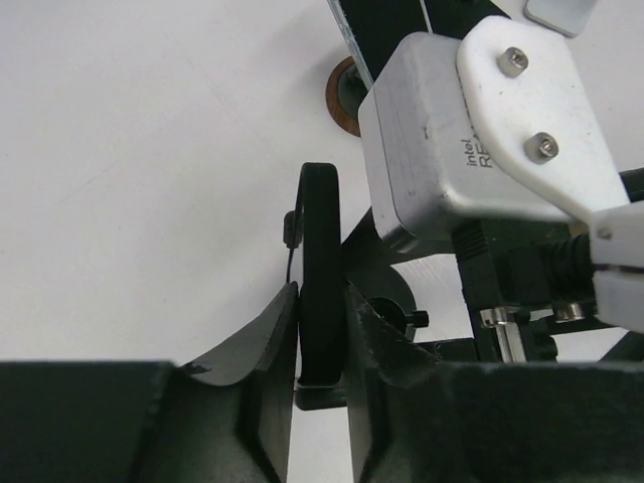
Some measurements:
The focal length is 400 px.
(1) is the black phone @ x=320, y=242 more distant from the lens than the spot at pixel x=343, y=165
(Y/N)
Solution: N
(2) Tell me the depth offset from the spot at pixel x=396, y=93 to the spot at pixel x=61, y=328.
Solution: roughly 22.6 centimetres
(3) distance from camera to the spot at pixel x=212, y=324?
Solution: roughly 36.2 centimetres
(4) Which sits closer to the camera, the spot at pixel x=28, y=332 or the spot at pixel x=89, y=428, in this frame?
Solution: the spot at pixel x=89, y=428
(5) distance from camera to the spot at pixel x=233, y=170?
Solution: roughly 38.6 centimetres
(6) Let me check the distance from the black phone @ x=320, y=242 to the spot at pixel x=61, y=328.
Solution: roughly 33.1 centimetres
